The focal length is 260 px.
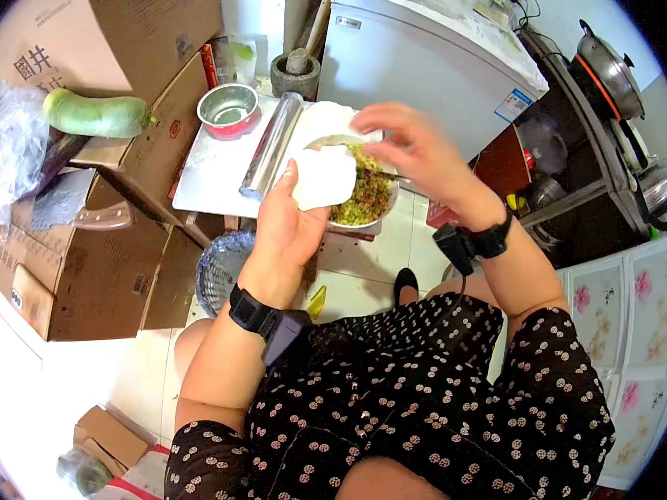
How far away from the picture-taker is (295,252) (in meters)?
0.275

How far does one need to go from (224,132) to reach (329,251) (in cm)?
56.7

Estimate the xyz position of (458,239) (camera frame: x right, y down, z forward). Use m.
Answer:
(0.150, -0.013, 0.282)

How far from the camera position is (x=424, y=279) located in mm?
920

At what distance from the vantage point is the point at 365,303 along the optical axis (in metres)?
0.876

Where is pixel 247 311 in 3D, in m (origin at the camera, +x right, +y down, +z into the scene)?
(-0.090, 0.065, 0.255)

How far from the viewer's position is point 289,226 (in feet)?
0.904

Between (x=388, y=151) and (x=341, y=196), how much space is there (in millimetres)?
88

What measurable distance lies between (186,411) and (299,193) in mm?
305

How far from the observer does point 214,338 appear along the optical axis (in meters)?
0.257

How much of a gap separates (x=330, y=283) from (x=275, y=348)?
63.4 centimetres

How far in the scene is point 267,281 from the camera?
26.3 cm

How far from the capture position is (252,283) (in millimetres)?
262

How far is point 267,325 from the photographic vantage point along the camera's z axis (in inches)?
10.23

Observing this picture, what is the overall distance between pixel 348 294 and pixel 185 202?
612 mm

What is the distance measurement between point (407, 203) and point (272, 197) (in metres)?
0.848

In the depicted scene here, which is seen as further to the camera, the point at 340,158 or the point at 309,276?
the point at 309,276

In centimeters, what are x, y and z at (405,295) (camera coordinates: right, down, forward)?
(25.4, 16.0, 87.7)

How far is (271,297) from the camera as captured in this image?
0.267 metres
